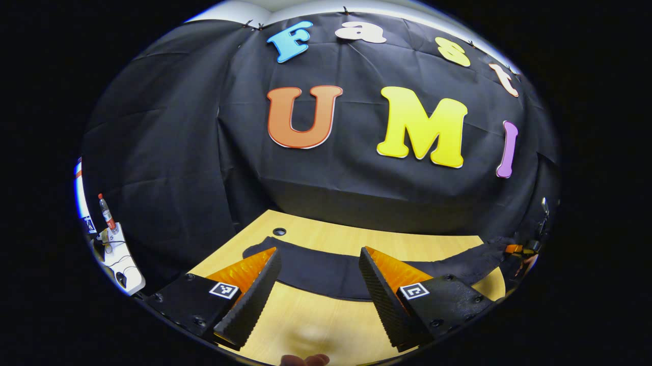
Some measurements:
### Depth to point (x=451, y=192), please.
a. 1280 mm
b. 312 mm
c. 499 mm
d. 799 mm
c

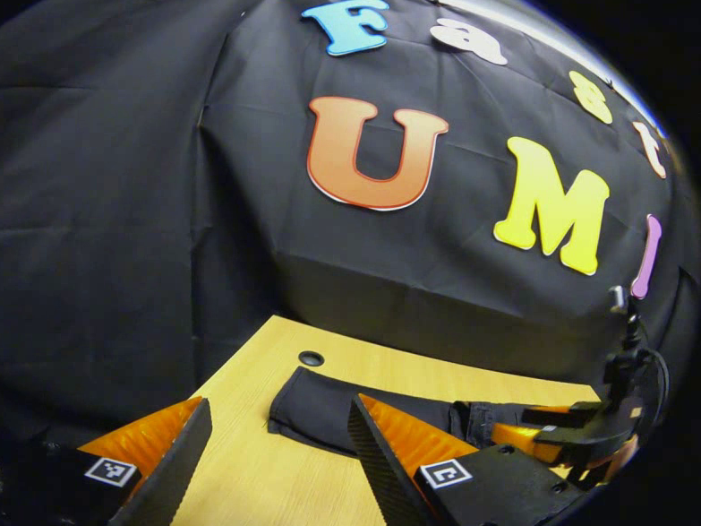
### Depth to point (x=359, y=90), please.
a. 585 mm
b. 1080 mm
a

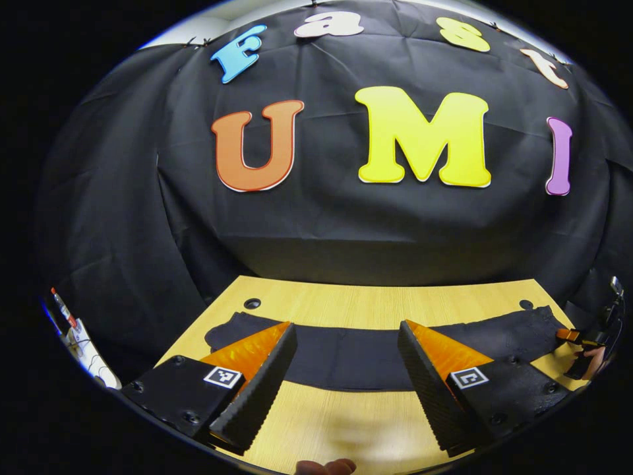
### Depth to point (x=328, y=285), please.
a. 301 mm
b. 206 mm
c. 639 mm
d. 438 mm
c

